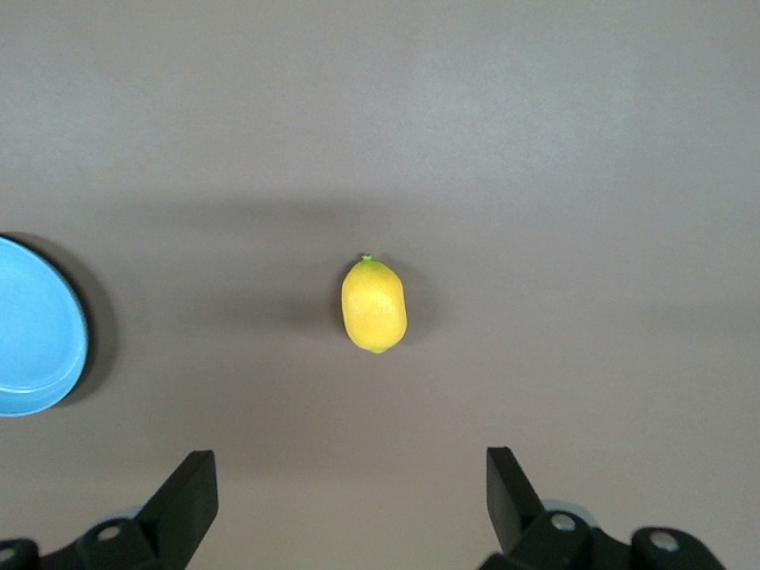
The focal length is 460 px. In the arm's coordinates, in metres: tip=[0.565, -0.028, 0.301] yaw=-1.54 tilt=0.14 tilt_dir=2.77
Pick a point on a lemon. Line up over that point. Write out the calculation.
Lemon: at (373, 290)
Going straight down, the gripper lands at: (382, 286)
Error right in the image ≈ -0.009 m
Error up in the image ≈ -0.003 m
Image right, in the arm's axes = (cos(yaw), sin(yaw)) = (cos(-1.54), sin(-1.54)) = (0.031, -1.000)
Image up, in the arm's axes = (-sin(yaw), cos(yaw)) = (1.000, 0.031)
Move = error right × image right + error up × image up = -0.009 × (0.031, -1.000) + (-0.003) × (1.000, 0.031) = (-0.003, 0.009) m
New position = tip + move = (0.565, -0.028) + (-0.003, 0.009) = (0.562, -0.019) m
Length of the move = √((-0.003)² + 0.009²) = 0.009 m
Already lined up (within 0.02 m)? 0.009 < 0.02, so yes
